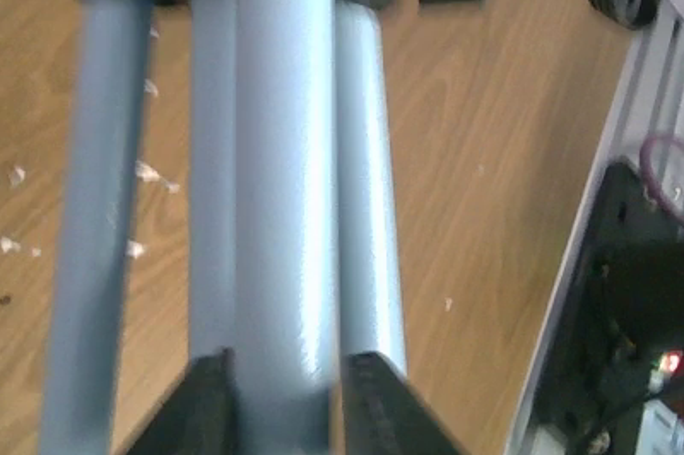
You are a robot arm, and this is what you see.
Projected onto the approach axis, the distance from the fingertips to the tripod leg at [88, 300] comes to 21 millimetres.
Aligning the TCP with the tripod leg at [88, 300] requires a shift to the left.
